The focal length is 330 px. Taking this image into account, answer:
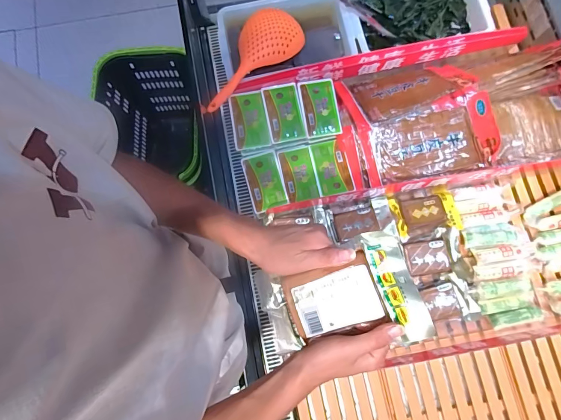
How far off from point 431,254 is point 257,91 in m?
0.578

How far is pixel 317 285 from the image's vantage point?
382 millimetres

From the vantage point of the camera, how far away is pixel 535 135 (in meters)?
0.784

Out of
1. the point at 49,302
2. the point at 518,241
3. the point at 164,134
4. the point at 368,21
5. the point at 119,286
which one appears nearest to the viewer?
the point at 49,302

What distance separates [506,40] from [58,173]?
1023 millimetres

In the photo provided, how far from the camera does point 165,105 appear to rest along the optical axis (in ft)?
4.801

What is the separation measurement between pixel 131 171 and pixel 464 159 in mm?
716

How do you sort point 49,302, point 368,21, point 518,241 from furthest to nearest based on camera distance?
point 368,21 → point 518,241 → point 49,302

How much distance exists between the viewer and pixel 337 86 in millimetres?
849

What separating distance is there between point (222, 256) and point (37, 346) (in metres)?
0.348

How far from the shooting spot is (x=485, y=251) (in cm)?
77.7

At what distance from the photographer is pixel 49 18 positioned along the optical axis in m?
1.684

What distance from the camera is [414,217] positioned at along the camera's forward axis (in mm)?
824

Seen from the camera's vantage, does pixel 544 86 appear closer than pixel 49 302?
No

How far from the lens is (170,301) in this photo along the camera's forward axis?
30.5 centimetres

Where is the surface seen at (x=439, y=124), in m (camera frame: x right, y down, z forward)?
(0.376, -0.203, 0.786)

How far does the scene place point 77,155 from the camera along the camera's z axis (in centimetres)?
29.0

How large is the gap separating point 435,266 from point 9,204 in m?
0.797

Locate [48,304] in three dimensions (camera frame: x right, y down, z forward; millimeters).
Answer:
(-130, 53, 187)

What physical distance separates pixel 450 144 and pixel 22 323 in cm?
83.3

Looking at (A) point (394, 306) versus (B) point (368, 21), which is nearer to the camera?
(A) point (394, 306)

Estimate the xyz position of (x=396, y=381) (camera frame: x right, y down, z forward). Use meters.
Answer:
(0.279, 0.414, 0.802)

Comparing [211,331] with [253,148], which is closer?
[211,331]
